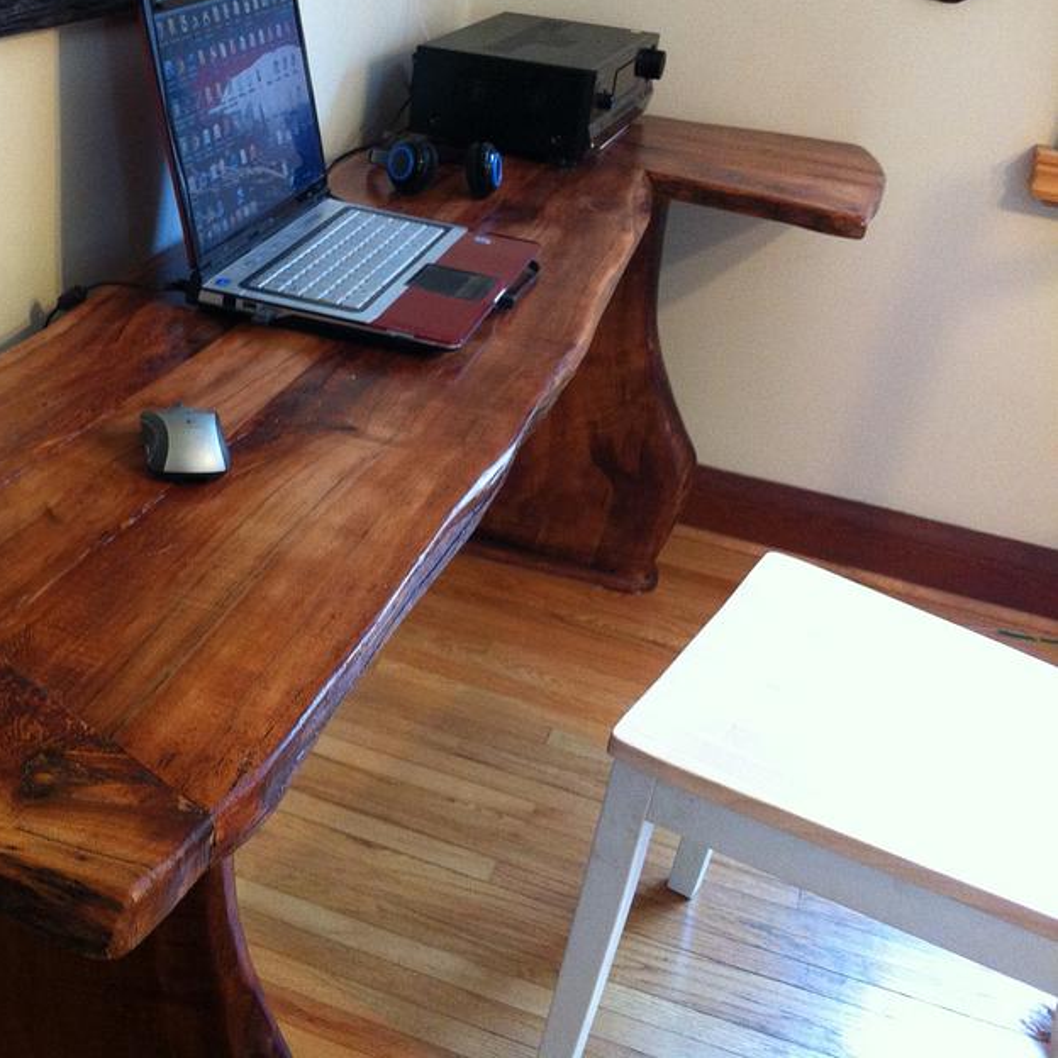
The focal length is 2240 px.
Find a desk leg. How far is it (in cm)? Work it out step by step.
Location: (606, 450)
Edges: (572, 572), (663, 202)
Size in the image = √((663 - 572)² + (572 - 202)²) = 381 px
Actual size ≈ 49.0 cm
Distance from the camera = focal length · actual size / size in the image = 2240 · 49.0 / 381 = 288.1 cm
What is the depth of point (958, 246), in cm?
284.5
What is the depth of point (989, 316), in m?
2.860
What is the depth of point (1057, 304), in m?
2.817
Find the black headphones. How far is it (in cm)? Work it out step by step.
Location: (426, 161)
Edges: (370, 158), (501, 168)
Size in the image = √((501 - 370)² + (168 - 158)²) = 131 px
Actual size ≈ 14.1 cm
Distance from the camera = focal length · actual size / size in the image = 2240 · 14.1 / 131 = 241.1 cm
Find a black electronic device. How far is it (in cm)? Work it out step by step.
Location: (533, 85)
Edges: (414, 92), (658, 78)
Size in the image = √((658 - 414)² + (92 - 78)²) = 244 px
Actual size ≈ 28.4 cm
Distance from the camera = focal length · actual size / size in the image = 2240 · 28.4 / 244 = 260.7 cm
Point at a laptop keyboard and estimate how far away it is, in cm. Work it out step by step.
Location: (348, 258)
Edges: (245, 285), (445, 228)
Size in the image = √((445 - 245)² + (285 - 228)²) = 208 px
Actual size ≈ 19.8 cm
Distance from the camera = focal length · actual size / size in the image = 2240 · 19.8 / 208 = 213.2 cm
